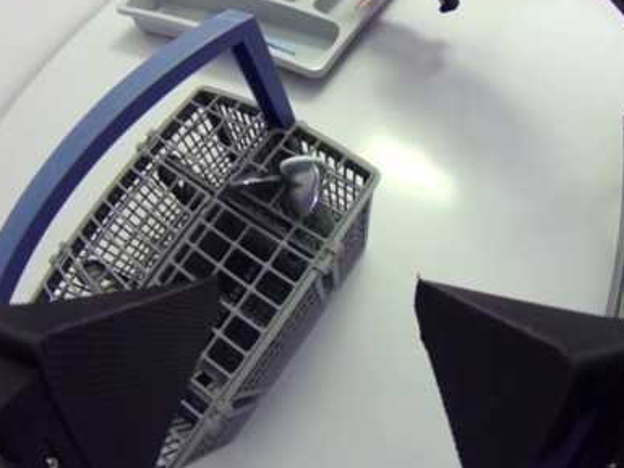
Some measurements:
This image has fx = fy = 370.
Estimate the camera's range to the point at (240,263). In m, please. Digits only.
0.200
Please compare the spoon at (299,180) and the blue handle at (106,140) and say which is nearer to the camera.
blue handle
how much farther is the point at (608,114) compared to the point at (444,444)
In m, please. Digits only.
0.086
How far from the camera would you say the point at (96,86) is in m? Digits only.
0.430
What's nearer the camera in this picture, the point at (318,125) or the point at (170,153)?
point at (170,153)
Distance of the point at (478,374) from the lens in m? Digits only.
0.068
